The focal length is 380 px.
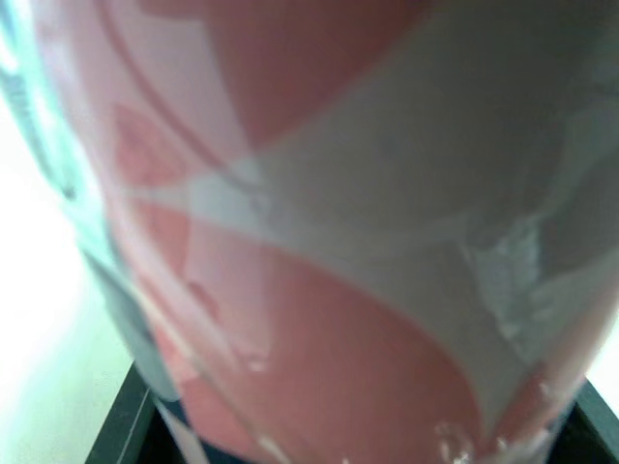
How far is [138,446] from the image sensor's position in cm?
6.3

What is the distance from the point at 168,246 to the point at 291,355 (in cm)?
5.6

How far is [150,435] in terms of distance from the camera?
6.7cm

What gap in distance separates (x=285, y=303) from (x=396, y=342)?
0.101 ft

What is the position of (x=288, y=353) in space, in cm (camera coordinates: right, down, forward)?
(-0.5, 3.0, 9.2)

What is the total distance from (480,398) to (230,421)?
2.29 inches

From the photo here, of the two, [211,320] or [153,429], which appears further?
[211,320]

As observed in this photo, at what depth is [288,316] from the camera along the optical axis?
10.1 centimetres

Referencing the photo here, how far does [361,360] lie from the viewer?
9.2 cm

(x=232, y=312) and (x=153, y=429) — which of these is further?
(x=232, y=312)

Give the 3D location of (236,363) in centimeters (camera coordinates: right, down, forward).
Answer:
(-1.7, 3.1, 8.9)

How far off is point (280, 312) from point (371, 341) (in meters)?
0.025

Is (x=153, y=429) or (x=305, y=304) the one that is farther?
(x=305, y=304)

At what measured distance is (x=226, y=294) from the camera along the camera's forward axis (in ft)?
0.352

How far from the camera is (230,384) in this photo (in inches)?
3.33

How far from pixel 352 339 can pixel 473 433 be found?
34 mm

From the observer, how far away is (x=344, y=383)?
86 millimetres

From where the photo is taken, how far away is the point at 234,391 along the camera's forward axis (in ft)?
0.273

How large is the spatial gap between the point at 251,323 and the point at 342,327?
0.024 m

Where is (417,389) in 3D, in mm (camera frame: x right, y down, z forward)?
(25, 37, 88)

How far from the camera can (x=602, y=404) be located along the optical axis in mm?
70
